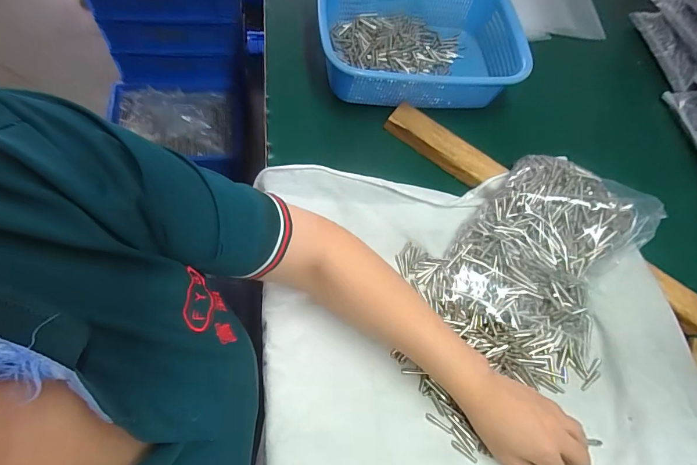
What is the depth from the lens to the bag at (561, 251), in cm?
44.6
